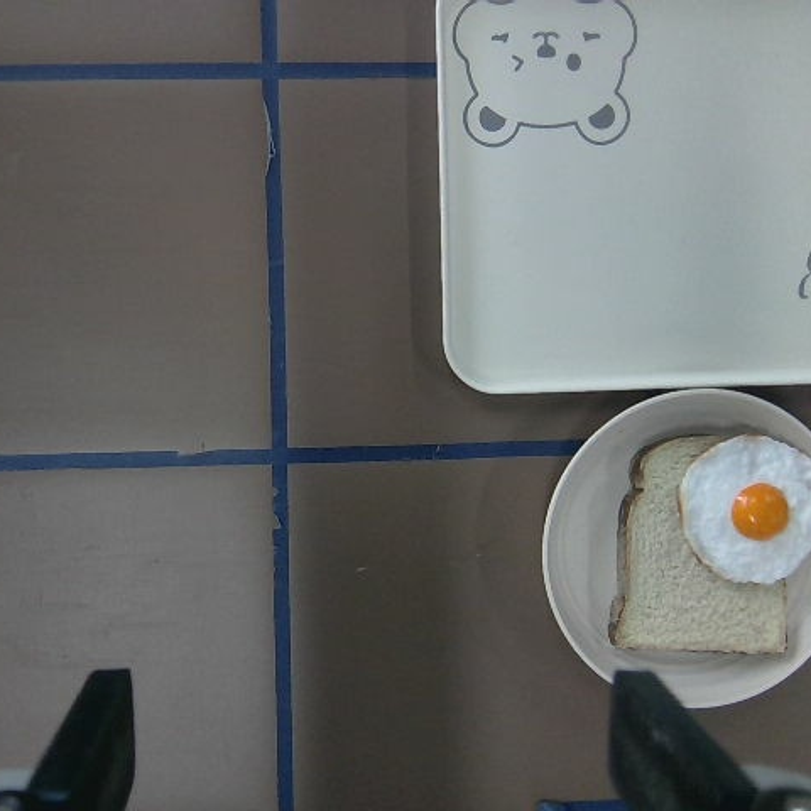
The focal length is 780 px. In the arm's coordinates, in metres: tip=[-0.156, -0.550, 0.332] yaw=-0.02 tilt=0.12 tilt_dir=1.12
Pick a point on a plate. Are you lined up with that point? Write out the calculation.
Plate: pixel (580, 522)
Going straight down, the gripper lands at: (303, 496)
Error right in the picture ≈ 0.175 m
Error up in the picture ≈ -0.020 m
Picture right, in the arm's axes = (cos(yaw), sin(yaw)) = (cos(-0.02), sin(-0.02)) = (1.000, -0.020)
Picture up, in the arm's axes = (-sin(yaw), cos(yaw)) = (0.020, 1.000)
Move = error right × picture right + error up × picture up = 0.175 × (1.000, -0.020) + (-0.020) × (0.020, 1.000) = (0.175, -0.024) m
Goal = tip + move = (-0.156, -0.550) + (0.175, -0.024) = (0.019, -0.574) m
Length of the move = √(0.175² + (-0.024)²) = 0.177 m
Lined up (within 0.02 m)? 0.177 ≥ 0.02, so no
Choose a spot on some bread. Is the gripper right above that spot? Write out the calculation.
Bread: pixel (669, 607)
Going straight down, the gripper lands at: (303, 496)
Error right in the picture ≈ 0.226 m
Error up in the picture ≈ -0.071 m
Picture right, in the arm's axes = (cos(yaw), sin(yaw)) = (cos(-0.02), sin(-0.02)) = (1.000, -0.020)
Picture up, in the arm's axes = (-sin(yaw), cos(yaw)) = (0.020, 1.000)
Move = error right × picture right + error up × picture up = 0.226 × (1.000, -0.020) + (-0.071) × (0.020, 1.000) = (0.225, -0.076) m
Goal = tip + move = (-0.156, -0.550) + (0.225, -0.076) = (0.069, -0.626) m
Length of the move = √(0.225² + (-0.076)²) = 0.237 m
Lined up (within 0.02 m)? 0.237 ≥ 0.02, so no
